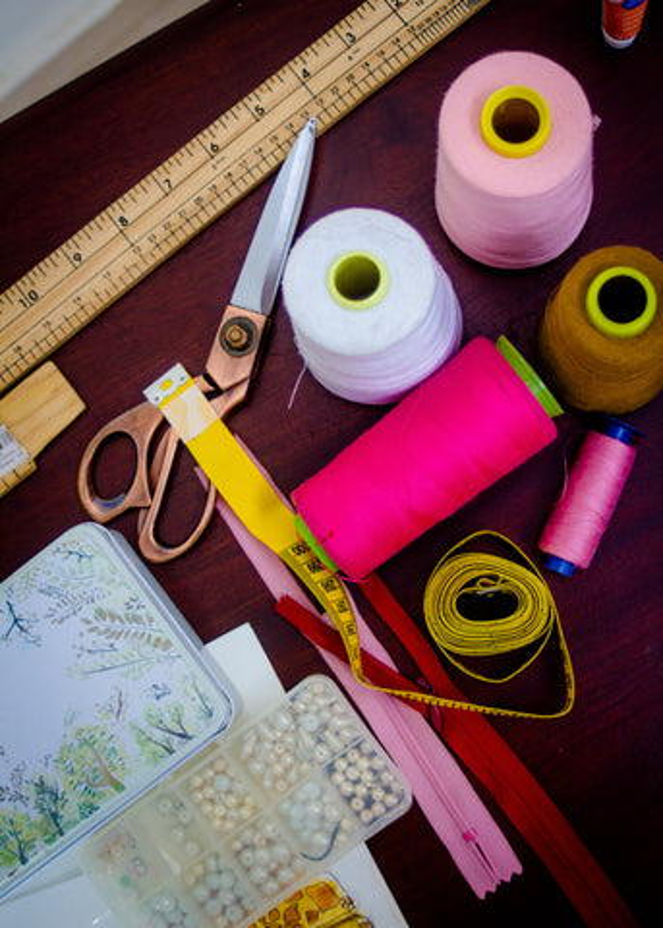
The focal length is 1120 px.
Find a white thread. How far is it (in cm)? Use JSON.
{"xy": [377, 321], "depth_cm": 43.2}
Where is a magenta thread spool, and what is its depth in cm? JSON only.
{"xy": [426, 457], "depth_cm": 45.0}
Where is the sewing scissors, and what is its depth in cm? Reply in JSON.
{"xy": [217, 368], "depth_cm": 50.5}
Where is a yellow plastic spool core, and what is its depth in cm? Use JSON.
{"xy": [515, 120], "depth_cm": 44.8}
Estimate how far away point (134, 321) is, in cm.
52.6
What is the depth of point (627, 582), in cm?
48.6
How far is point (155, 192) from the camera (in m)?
0.521
